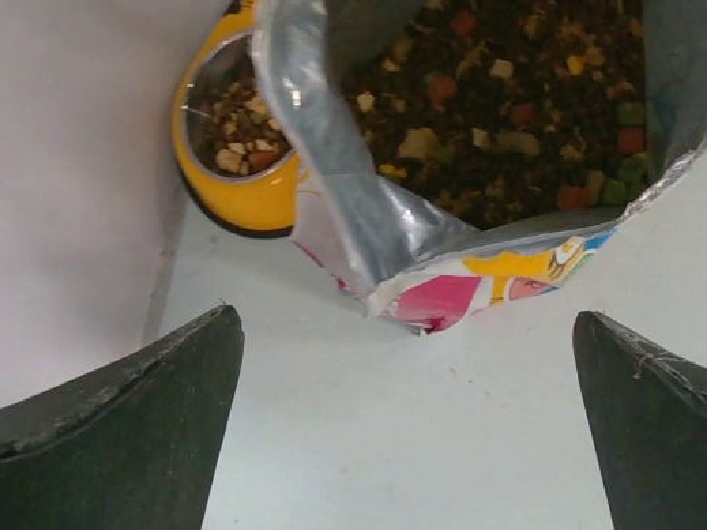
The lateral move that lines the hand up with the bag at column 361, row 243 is 0.015 m left.
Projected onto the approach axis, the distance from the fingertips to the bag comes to 0.057 m.
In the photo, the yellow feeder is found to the left of the gripper.
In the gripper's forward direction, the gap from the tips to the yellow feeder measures 0.272 m.
